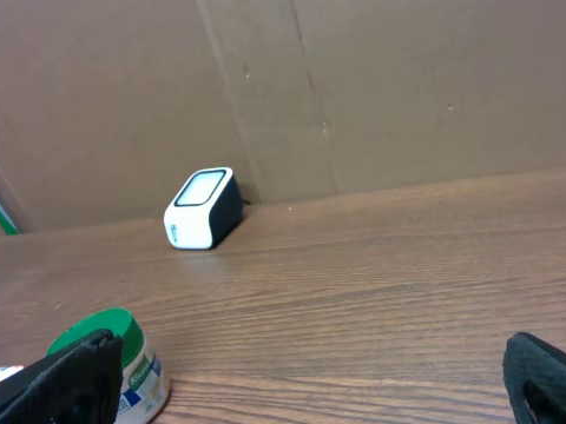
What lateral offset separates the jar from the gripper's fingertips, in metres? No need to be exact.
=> Around 0.14 m left.
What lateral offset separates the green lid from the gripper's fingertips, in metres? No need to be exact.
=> Around 0.17 m left.
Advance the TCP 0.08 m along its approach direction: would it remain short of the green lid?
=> Yes.
